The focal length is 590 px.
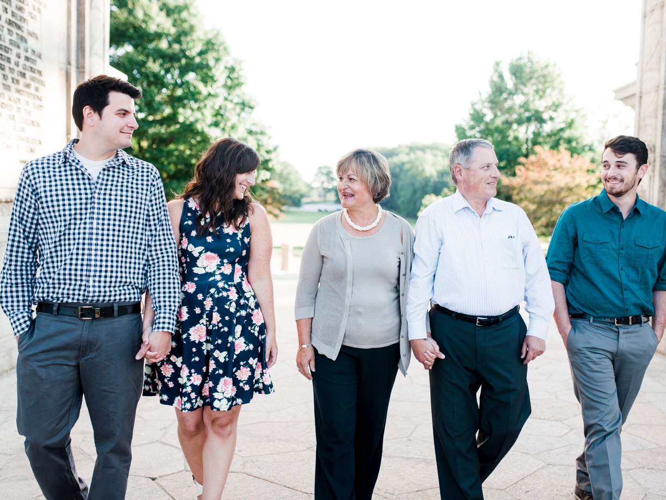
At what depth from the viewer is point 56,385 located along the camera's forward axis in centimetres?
253

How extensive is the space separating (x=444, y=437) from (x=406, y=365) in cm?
40

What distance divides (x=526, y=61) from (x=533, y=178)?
2006cm

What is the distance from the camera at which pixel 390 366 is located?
9.76 ft

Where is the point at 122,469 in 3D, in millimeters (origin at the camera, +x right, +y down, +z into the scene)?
(-955, 998, 2678)

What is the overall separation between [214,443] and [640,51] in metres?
7.53

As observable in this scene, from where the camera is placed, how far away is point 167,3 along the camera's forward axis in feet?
68.9

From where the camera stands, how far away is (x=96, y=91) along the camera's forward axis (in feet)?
8.65

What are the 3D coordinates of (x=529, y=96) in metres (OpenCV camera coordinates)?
(14.11, -10.98, 41.80)

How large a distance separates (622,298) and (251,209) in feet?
6.63

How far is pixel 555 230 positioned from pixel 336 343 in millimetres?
1402

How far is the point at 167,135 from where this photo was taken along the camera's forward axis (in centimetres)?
2060

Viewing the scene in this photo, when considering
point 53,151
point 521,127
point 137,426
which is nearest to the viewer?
point 137,426

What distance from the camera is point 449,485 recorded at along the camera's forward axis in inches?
117

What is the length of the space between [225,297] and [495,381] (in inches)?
55.0

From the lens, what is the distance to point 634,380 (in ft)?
10.3

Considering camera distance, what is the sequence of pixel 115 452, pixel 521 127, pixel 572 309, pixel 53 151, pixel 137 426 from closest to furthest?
1. pixel 115 452
2. pixel 572 309
3. pixel 137 426
4. pixel 53 151
5. pixel 521 127

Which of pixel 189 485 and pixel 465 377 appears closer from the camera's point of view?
pixel 465 377

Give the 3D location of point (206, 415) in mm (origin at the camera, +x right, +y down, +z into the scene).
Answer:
(-631, 825, 2941)

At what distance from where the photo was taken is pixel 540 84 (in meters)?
42.0

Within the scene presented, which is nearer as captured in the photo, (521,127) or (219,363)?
(219,363)

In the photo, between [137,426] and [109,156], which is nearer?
[109,156]

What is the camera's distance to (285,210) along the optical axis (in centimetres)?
6621
